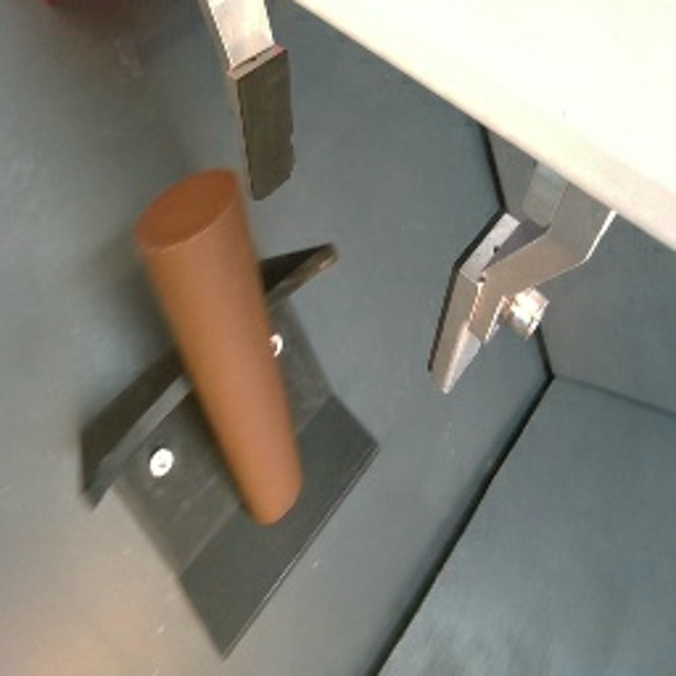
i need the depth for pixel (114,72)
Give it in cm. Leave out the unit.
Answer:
20.1
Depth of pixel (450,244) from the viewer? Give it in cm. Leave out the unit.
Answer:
32.8
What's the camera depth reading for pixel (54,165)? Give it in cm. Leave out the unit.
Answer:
18.9
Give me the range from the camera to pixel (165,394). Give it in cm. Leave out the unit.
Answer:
16.2
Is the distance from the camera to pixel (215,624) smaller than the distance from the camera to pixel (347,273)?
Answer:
yep
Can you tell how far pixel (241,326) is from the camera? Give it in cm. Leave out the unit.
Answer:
14.2
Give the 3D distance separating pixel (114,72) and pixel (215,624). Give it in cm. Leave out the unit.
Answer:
21.3
